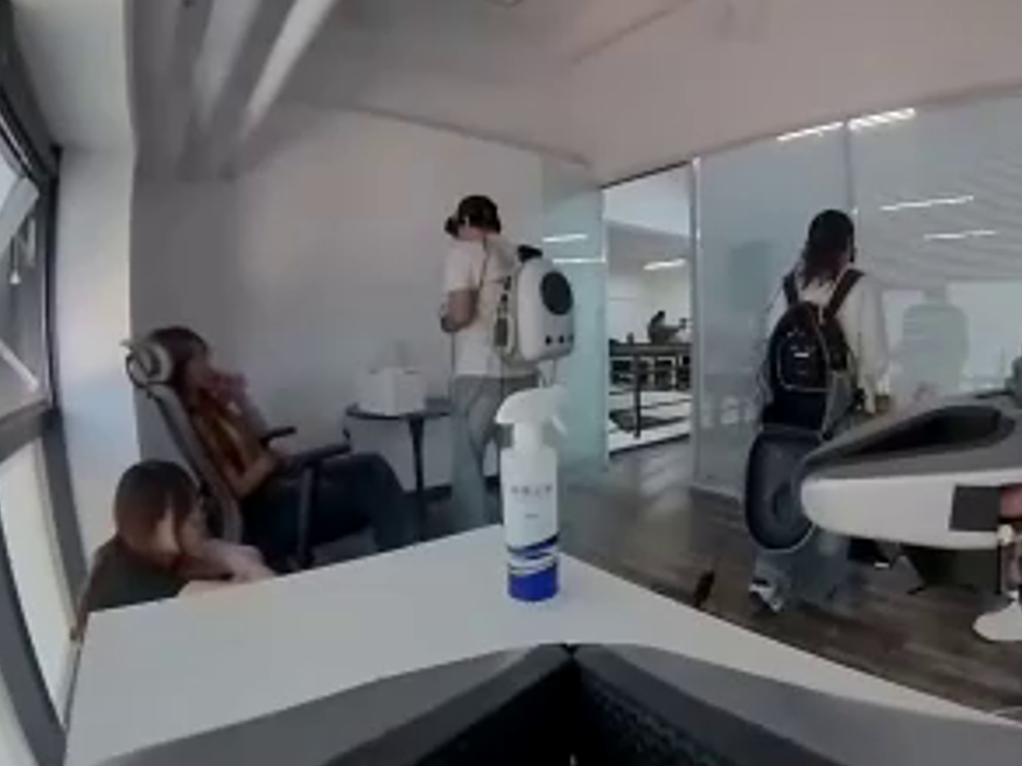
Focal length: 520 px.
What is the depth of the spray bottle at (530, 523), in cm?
58.1
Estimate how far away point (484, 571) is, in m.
0.67
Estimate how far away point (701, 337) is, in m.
3.67
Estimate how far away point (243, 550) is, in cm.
122.4
